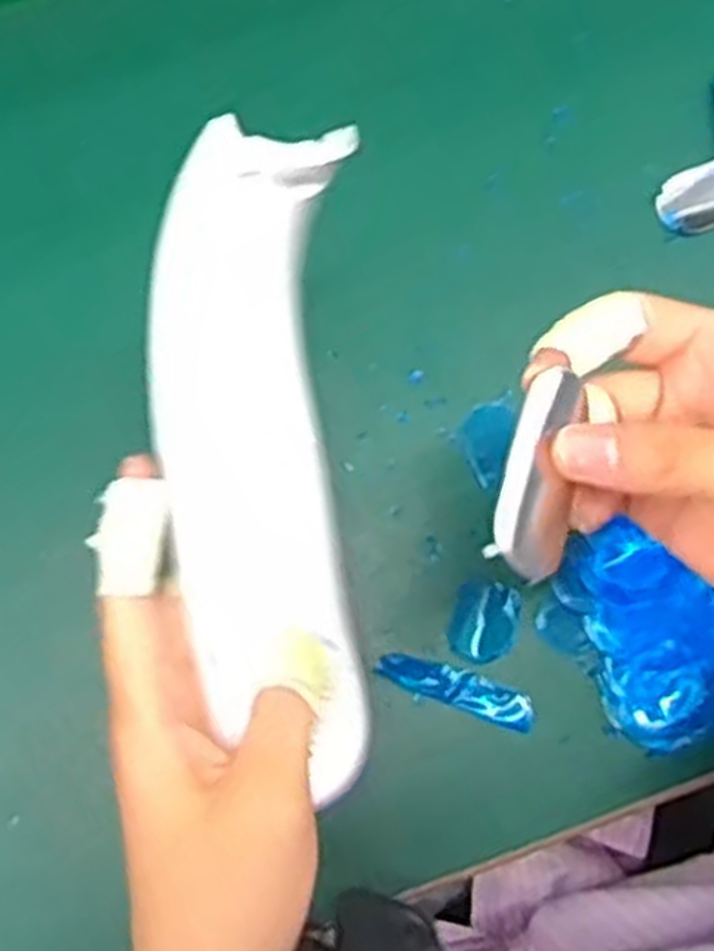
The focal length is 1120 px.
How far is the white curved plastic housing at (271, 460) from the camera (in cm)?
33.8
